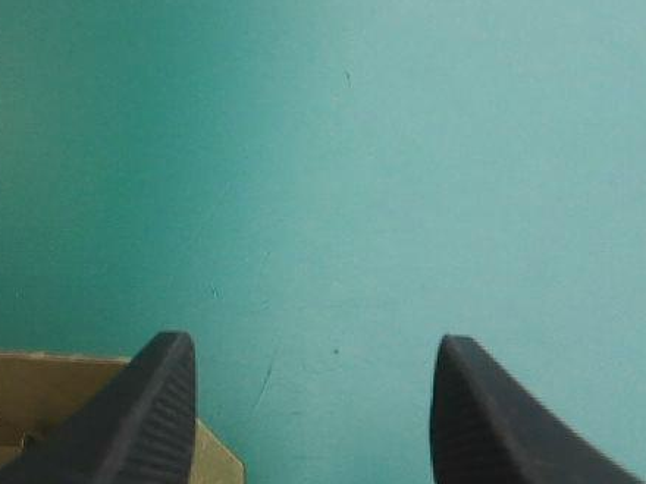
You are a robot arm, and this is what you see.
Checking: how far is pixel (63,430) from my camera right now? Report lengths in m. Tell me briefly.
In camera coordinates, pixel (63,430) has a depth of 0.087m.
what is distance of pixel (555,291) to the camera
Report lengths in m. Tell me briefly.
The depth at pixel (555,291) is 0.400m.
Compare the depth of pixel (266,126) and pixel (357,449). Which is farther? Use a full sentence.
Of pixel (266,126) and pixel (357,449), the one with the larger depth is pixel (266,126).
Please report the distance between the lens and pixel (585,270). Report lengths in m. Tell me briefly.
The range from the camera to pixel (585,270) is 0.403m.
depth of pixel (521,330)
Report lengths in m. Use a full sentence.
From the look of it, pixel (521,330) is 0.394m from the camera.
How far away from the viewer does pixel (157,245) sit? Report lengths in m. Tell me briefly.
From the viewpoint of this photo, pixel (157,245) is 0.419m away.
